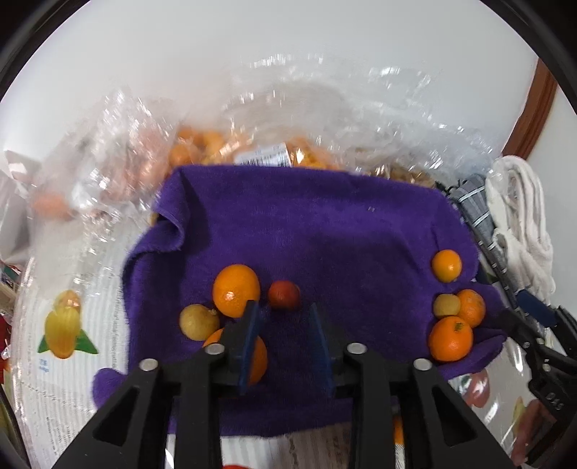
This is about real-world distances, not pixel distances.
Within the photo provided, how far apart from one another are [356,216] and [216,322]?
0.173m

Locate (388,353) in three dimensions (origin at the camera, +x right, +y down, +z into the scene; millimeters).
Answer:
(81, 81, 148)

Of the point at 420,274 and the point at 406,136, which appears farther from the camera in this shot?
the point at 406,136

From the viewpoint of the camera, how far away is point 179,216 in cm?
15.4

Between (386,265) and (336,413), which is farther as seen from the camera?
(386,265)

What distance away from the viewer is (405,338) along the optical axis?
15.6 cm

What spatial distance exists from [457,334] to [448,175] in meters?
0.316

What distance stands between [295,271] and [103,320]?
0.548ft

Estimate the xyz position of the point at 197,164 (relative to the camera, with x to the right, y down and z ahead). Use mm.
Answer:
(-83, -81, 188)

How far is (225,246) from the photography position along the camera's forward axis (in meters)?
0.181

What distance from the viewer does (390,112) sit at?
0.223 m

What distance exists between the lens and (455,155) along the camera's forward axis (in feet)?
0.687

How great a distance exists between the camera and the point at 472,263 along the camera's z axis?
0.615 ft

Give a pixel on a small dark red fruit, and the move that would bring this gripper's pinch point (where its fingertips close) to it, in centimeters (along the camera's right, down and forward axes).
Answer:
(283, 295), offset (-0.1, -0.5, 1.3)

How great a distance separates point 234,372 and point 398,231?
218 mm

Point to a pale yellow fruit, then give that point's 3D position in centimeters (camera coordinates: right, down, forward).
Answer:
(198, 322), at (-5.2, 4.4, 12.3)

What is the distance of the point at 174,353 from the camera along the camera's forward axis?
4.61 inches

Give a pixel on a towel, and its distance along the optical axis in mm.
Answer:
(325,231), 207 mm

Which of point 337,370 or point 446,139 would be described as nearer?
point 337,370

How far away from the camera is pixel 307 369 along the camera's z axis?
0.134 meters
